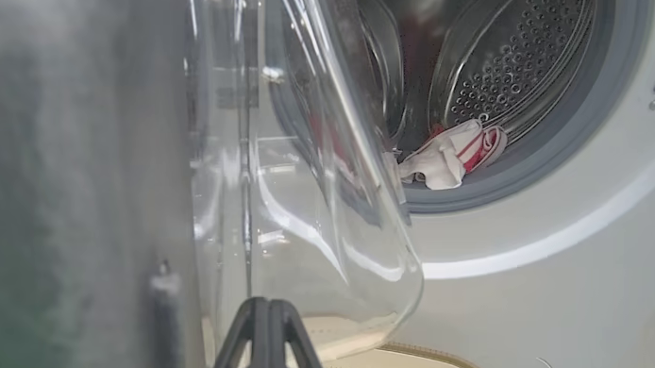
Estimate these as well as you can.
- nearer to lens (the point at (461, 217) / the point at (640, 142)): the point at (640, 142)
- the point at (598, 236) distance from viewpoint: 0.473 metres
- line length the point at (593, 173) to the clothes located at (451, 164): 0.125 metres
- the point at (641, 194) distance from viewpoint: 0.446 metres
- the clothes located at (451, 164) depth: 0.491 metres
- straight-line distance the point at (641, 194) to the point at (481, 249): 0.146 metres
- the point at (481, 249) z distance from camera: 0.509 metres
